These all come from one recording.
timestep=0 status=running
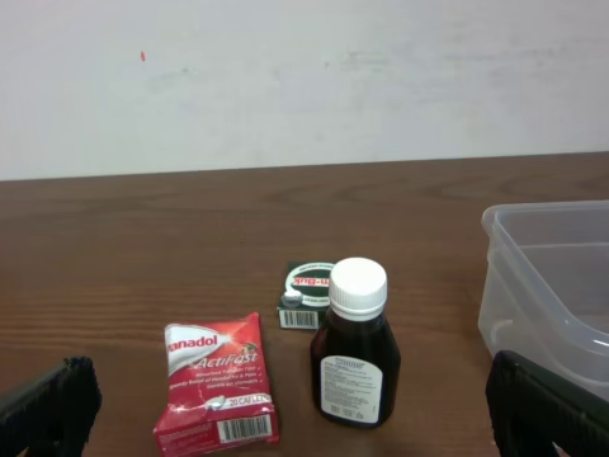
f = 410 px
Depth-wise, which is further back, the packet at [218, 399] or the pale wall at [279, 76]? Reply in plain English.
The pale wall sits farther back.
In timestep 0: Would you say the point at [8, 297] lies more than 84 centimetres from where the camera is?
No.
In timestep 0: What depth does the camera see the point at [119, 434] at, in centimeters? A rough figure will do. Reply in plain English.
Roughly 26 centimetres.
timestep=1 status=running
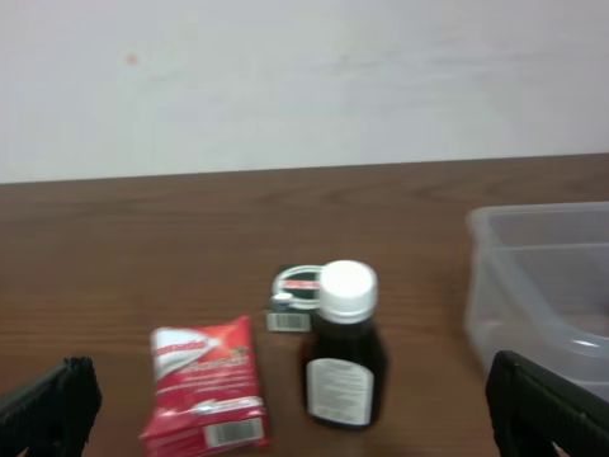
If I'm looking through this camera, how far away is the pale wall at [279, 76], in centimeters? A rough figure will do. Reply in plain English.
The pale wall at [279, 76] sits about 55 centimetres away.
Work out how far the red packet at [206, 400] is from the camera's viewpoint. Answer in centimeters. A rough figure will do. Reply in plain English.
It's 24 centimetres away.
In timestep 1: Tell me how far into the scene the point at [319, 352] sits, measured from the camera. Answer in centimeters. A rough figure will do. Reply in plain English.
Depth: 23 centimetres.
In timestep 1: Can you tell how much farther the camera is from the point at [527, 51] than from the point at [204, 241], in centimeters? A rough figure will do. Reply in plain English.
About 10 centimetres further away.
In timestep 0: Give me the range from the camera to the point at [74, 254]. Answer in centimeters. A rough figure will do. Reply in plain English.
It's roughly 44 centimetres from the lens.
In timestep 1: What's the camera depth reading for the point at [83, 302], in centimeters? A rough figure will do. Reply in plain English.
Around 37 centimetres.
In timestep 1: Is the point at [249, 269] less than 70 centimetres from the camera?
Yes.
